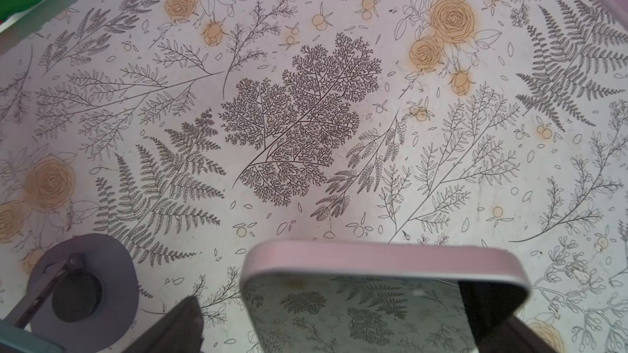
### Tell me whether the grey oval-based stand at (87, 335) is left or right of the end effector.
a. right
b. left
b

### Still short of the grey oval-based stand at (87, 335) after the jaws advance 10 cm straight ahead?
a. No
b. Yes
a

